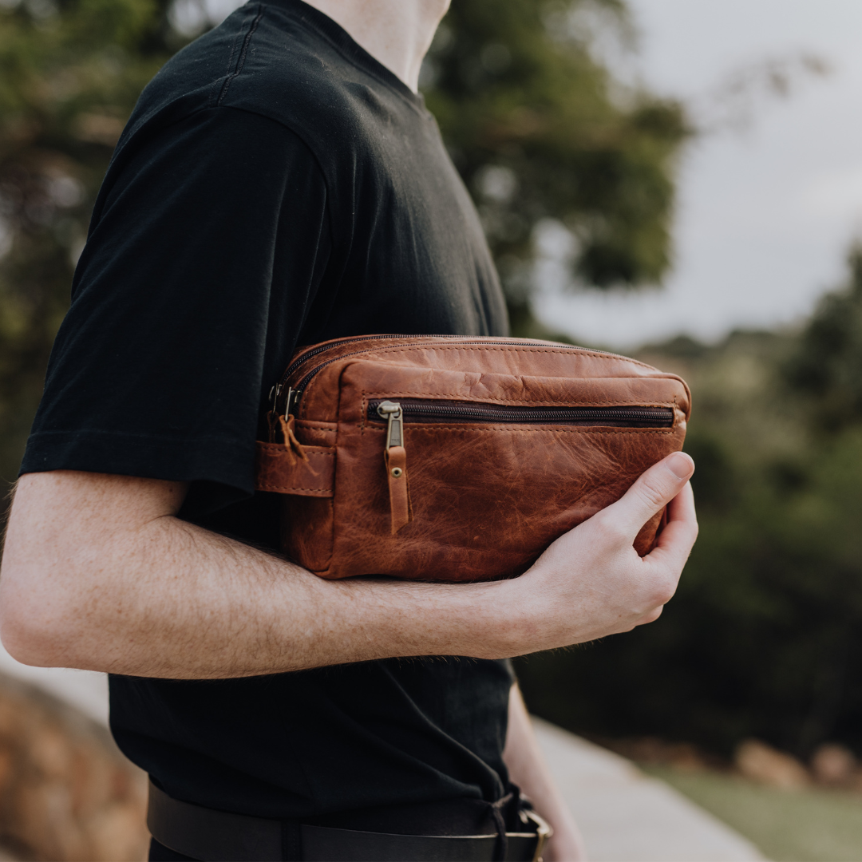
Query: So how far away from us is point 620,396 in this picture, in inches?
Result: 29.9 inches
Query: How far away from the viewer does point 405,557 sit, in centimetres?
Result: 71.0 centimetres
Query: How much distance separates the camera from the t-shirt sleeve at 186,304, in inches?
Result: 25.5 inches
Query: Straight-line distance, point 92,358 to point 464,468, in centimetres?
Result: 22.7 centimetres
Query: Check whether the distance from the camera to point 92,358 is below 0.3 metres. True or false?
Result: false
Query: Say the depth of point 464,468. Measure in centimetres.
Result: 71.1 centimetres
